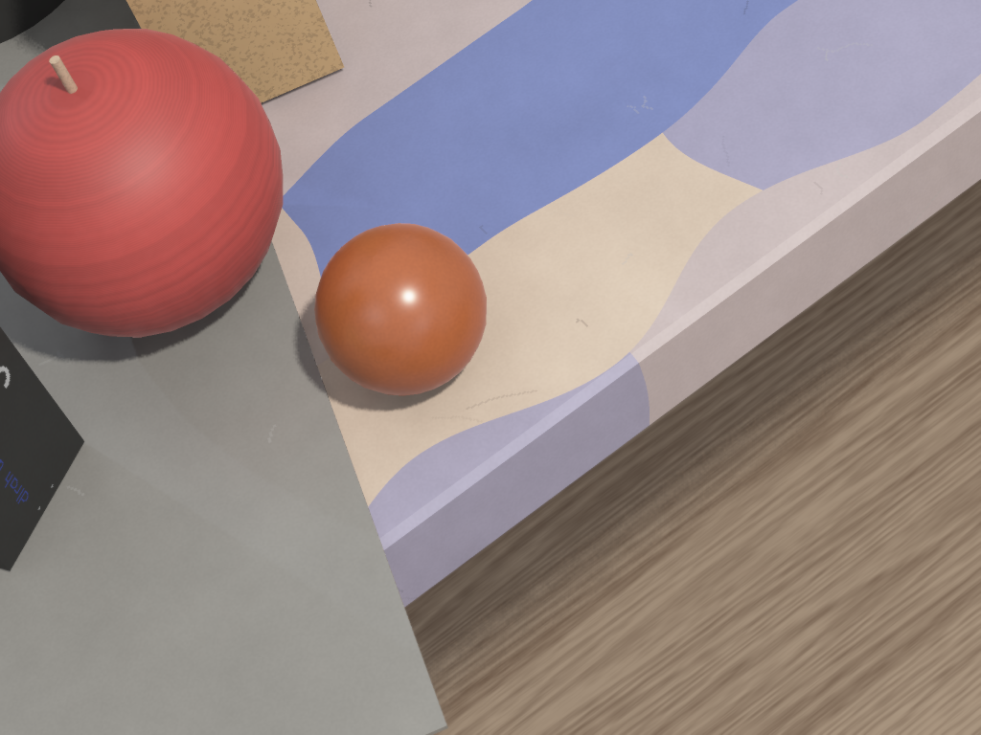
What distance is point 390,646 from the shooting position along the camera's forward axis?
0.46m

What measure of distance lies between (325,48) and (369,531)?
0.14m

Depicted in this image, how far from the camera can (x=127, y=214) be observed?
1.564ft

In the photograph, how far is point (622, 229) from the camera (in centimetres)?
51.4

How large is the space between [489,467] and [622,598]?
0.73m

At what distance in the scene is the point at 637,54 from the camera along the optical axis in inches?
21.46

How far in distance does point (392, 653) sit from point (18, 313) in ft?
0.49

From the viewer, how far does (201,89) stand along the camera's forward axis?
48.9 centimetres

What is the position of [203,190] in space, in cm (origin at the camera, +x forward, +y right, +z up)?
(48.3, -6.5, 4.0)

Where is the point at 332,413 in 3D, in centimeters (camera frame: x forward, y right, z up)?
(50.2, -3.7, -1.1)

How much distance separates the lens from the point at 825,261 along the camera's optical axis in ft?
1.68

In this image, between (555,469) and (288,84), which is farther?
(288,84)

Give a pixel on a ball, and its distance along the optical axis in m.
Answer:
[400,309], 0.471 m

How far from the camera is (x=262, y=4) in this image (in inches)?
21.23

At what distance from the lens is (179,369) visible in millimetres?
521

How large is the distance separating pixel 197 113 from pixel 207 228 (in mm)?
26

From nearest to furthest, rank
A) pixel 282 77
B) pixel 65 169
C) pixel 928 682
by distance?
pixel 65 169 < pixel 282 77 < pixel 928 682

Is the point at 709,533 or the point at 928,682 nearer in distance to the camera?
the point at 928,682
